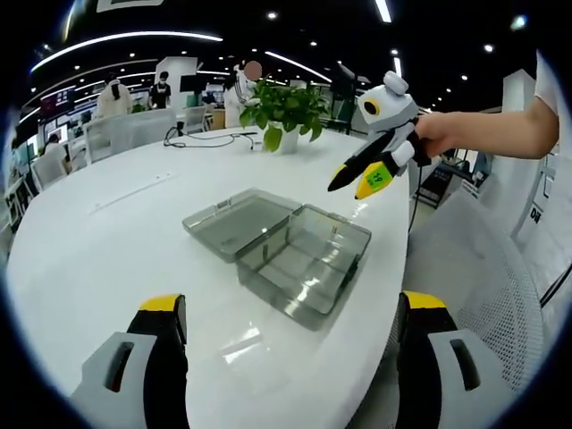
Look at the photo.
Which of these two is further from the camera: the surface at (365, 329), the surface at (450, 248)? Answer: The surface at (450, 248).
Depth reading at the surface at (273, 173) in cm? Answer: ~51.9 cm.
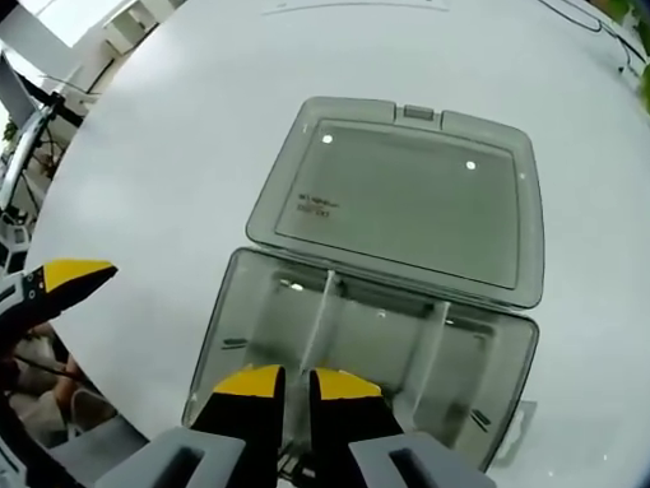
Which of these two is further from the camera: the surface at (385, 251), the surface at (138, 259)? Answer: The surface at (138, 259).
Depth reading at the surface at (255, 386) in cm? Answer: ~8.2 cm.
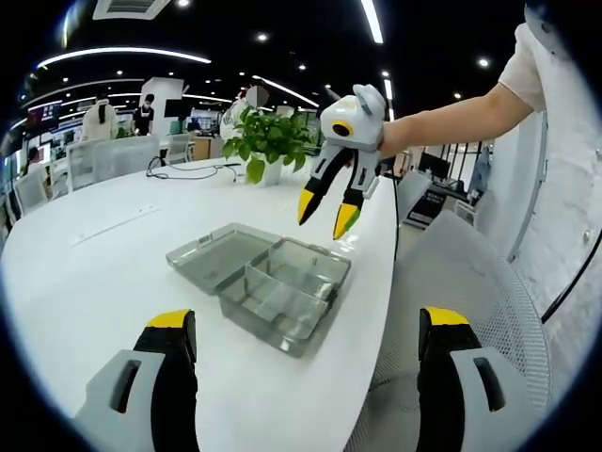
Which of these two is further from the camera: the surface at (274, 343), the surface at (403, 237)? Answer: The surface at (403, 237).
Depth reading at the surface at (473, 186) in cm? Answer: ~201.4 cm.
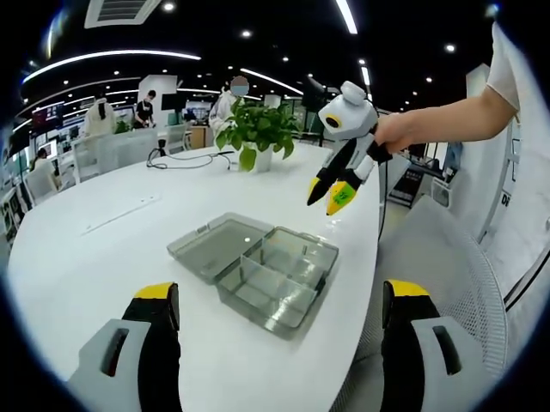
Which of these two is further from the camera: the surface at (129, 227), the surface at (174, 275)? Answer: The surface at (129, 227).
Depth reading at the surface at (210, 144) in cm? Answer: ~420.2 cm.
